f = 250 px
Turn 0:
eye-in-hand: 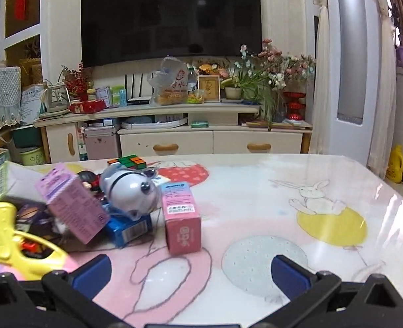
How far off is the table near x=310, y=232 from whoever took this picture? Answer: 26.6 centimeters
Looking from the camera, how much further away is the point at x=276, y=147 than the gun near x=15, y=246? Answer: 115.0 centimeters
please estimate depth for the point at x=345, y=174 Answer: 43.4 centimeters
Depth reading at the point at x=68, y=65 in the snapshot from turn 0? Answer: 139.4 centimeters
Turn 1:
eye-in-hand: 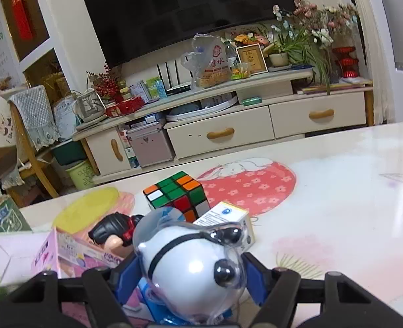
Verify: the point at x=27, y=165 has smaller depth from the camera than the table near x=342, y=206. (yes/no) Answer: no
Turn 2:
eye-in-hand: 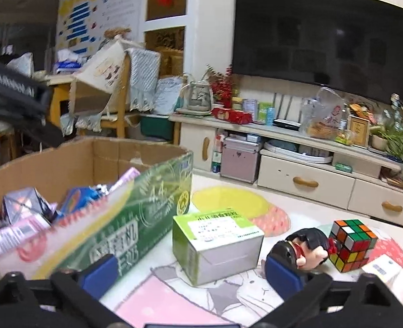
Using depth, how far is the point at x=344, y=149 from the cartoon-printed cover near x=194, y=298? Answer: 112.0 centimeters
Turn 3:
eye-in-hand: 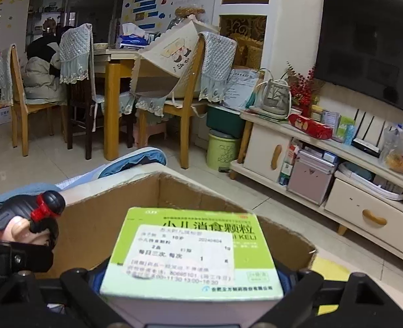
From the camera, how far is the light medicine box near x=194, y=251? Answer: 10.7 centimeters
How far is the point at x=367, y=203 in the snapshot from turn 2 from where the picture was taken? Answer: 102.0 centimeters
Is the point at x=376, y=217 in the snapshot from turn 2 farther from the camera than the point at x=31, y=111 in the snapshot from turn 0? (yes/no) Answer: no
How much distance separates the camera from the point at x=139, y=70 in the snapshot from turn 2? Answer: 140.9 centimeters
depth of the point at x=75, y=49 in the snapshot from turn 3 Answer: 108.5 centimeters
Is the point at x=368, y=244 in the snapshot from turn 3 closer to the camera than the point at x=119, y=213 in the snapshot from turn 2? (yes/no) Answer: no
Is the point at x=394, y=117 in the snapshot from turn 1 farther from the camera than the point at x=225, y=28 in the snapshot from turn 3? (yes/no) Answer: no
